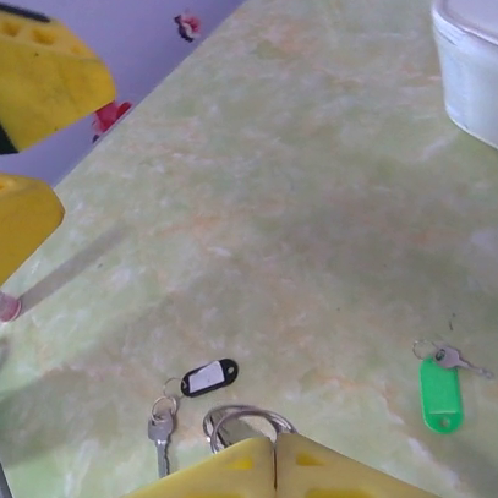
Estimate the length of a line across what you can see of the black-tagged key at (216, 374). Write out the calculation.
Real span ≈ 4.8 cm
Endpoints: (181, 387), (237, 367)
Span in the image = √((237 - 181)² + (387 - 367)²) = 59 px
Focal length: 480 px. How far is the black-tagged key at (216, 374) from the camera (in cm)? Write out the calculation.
Distance from the camera = focal length × real span / span in the image = 480 × 4.8 / 59 = 39.1 cm
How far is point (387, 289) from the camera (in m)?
0.34
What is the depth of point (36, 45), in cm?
18.0
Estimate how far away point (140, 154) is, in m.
0.56
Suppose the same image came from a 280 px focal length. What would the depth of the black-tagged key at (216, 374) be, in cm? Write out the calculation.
Distance from the camera = focal length × real span / span in the image = 280 × 4.8 / 59 = 22.8 cm
